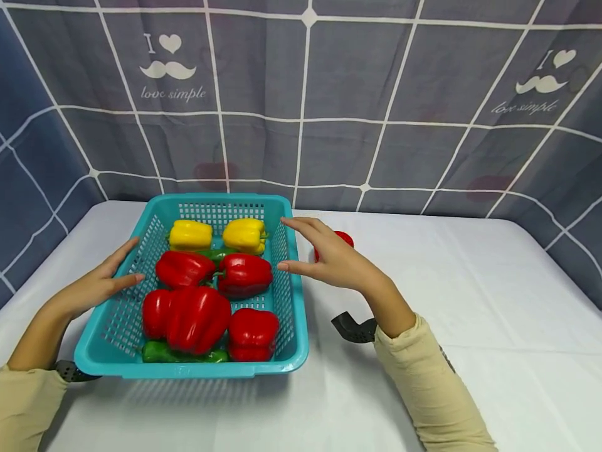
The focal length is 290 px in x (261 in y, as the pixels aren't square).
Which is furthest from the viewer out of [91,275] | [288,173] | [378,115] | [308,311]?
[288,173]

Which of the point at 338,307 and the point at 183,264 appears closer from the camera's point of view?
the point at 183,264

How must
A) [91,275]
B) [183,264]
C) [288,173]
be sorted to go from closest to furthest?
[91,275], [183,264], [288,173]

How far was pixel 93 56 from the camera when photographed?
0.440 m

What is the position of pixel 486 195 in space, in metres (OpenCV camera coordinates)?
(0.422, -0.076, 0.717)

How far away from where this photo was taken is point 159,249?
0.501 meters

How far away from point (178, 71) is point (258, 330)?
1.546ft

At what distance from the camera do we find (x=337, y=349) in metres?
0.446

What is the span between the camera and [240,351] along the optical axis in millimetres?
350

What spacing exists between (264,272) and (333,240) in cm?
17.8

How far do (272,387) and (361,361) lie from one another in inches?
5.38

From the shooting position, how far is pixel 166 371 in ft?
0.997

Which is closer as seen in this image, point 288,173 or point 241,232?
point 241,232

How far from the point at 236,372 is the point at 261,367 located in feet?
0.093

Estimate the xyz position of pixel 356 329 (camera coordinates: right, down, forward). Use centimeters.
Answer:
(6.7, 14.1, 36.6)

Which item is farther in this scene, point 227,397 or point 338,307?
point 338,307

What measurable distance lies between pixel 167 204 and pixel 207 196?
0.255ft

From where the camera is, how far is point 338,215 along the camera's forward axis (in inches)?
28.15

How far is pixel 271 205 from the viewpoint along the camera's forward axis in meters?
0.555

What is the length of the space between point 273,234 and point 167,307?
0.250m

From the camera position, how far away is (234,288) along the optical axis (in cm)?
45.4

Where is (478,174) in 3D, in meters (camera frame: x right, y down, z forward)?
(0.373, -0.122, 0.662)

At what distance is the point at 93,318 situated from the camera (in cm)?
32.5
